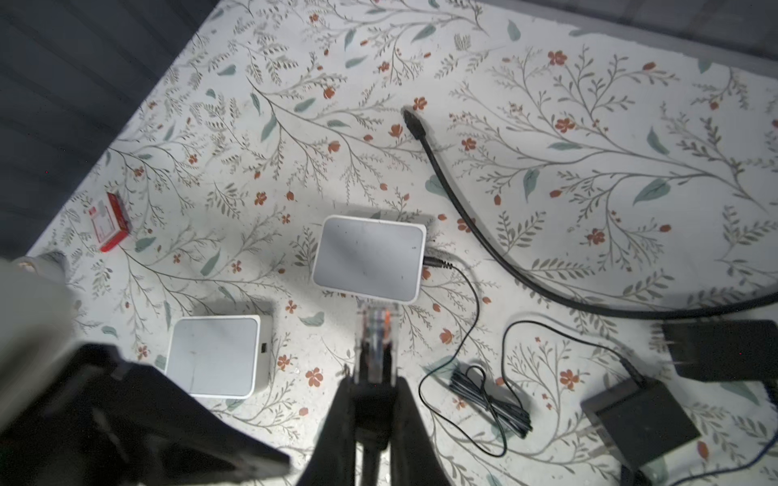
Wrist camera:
Operator: If a tool sweeps the red packet at [110, 221] rightward in the camera image, does the red packet at [110, 221] get closer to the white switch?
A. yes B. no
Robot: A. yes
Operator: From the camera's view, is it untrue that the red packet at [110, 221] is not to the left of the white switch?
A. yes B. no
Robot: A. yes
